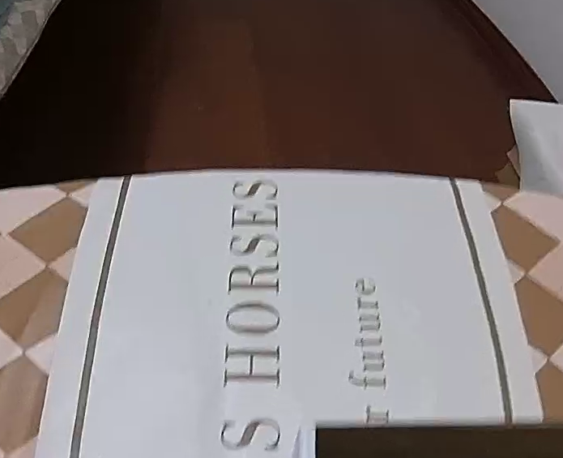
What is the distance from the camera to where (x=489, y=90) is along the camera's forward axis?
1.281 m

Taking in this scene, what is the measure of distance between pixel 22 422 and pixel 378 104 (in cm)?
110.5

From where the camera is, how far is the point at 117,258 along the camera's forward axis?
291 mm

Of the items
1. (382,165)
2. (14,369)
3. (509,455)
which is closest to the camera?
(509,455)

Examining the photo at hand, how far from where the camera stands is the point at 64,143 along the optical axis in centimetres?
106.4

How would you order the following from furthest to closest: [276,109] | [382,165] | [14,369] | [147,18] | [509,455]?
[147,18], [276,109], [382,165], [14,369], [509,455]

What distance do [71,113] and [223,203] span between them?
988 millimetres

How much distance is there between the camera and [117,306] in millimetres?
269

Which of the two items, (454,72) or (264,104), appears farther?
(454,72)

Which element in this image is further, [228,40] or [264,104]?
[228,40]

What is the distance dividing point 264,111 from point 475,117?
527 mm

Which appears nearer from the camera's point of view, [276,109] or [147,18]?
[276,109]

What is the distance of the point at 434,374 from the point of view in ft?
0.816

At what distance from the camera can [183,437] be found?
8.74 inches

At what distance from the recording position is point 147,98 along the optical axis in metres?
1.172

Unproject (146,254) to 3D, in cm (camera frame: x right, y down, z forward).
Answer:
(-8.1, 1.4, 29.2)

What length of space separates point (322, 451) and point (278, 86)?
1.118 metres

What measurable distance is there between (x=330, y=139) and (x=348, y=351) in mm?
869

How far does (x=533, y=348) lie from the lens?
26.2cm

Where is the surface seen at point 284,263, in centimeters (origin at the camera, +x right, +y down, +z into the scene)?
(0.2, 2.0, 29.2)

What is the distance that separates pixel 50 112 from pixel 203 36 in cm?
49.8

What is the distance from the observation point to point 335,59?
1307 millimetres

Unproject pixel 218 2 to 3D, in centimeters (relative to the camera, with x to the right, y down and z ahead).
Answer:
(-19.2, -78.2, 155.8)
